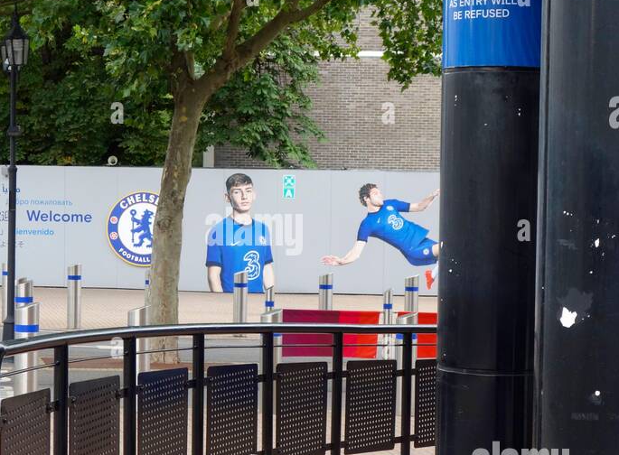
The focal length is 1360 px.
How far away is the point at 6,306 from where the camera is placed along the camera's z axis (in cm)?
2016

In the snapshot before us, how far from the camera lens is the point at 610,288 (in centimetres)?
380

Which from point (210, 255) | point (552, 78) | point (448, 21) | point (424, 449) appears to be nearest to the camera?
point (552, 78)

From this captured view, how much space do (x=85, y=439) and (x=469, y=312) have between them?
106 inches

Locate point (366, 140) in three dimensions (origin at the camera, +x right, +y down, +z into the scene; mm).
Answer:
(1685, -2587, 40527)

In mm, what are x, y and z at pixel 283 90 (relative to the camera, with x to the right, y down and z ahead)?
(-706, -3661, 36460)

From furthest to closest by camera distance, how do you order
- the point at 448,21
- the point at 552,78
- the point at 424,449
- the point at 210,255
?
the point at 210,255
the point at 424,449
the point at 448,21
the point at 552,78

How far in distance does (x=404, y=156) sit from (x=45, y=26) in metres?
24.8

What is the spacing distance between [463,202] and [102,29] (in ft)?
33.3

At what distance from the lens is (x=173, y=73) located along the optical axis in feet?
59.5

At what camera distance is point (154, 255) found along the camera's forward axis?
60.3 feet

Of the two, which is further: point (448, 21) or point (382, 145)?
point (382, 145)

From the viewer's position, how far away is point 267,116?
118ft

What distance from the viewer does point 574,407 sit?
3.85m

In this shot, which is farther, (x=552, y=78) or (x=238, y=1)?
(x=238, y=1)

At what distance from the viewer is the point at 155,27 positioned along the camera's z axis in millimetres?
14831

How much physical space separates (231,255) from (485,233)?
2476 cm

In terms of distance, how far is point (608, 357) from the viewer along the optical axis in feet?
12.5

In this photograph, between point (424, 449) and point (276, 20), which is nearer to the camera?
point (424, 449)

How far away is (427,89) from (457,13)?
33.5 m

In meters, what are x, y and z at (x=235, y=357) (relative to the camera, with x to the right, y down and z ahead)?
(-0.62, 1.09, 11.41)

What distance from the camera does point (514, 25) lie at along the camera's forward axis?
671cm

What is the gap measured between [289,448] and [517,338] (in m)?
4.12
